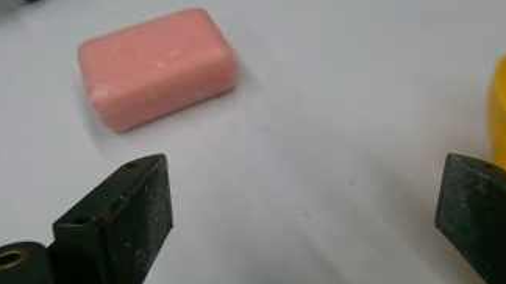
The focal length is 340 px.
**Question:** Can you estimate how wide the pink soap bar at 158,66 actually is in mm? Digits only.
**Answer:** 72

